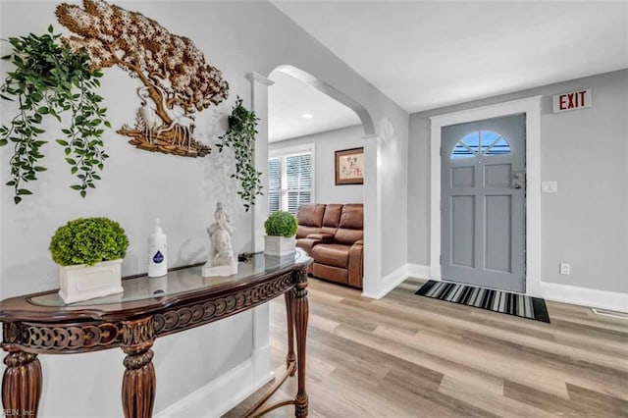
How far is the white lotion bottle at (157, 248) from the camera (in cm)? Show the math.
Edges: (157, 219), (157, 277)
Actual span: about 22.9 cm
Apparent span = 277 - 219 = 58 px
Focal length: about 280 px
Distance from the camera = focal length * actual span / apparent span = 280 * 22.9 / 58 = 110.6 cm
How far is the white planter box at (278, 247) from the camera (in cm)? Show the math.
Edges: (264, 245), (295, 246)
Actual span: about 16.8 cm
Apparent span = sqrt((295 - 264)^2 + (246 - 245)^2) = 31 px
Distance from the camera = focal length * actual span / apparent span = 280 * 16.8 / 31 = 151.7 cm
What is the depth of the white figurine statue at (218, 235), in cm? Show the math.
Edges: (220, 202), (216, 277)
Actual span: about 30.8 cm
Apparent span = sqrt((220 - 216)^2 + (277 - 202)^2) = 75 px
Distance from the camera = focal length * actual span / apparent span = 280 * 30.8 / 75 = 115.0 cm
